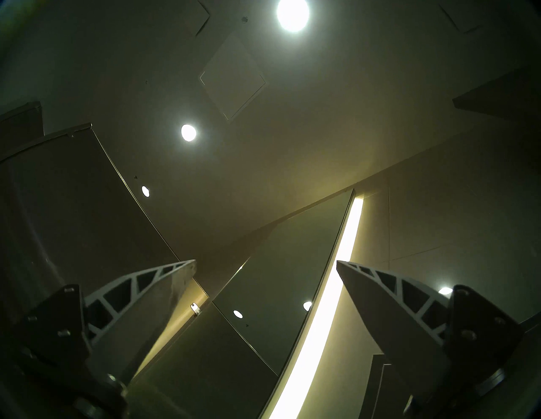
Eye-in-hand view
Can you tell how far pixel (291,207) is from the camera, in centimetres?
180 centimeters
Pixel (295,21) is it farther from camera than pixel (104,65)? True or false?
false
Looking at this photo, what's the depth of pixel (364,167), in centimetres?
137 centimeters
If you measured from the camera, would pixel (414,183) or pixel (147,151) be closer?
pixel (414,183)
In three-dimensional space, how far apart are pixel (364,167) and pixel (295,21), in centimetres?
106 centimeters
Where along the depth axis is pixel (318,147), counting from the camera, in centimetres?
145 centimeters
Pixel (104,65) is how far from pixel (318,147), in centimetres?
276 centimeters
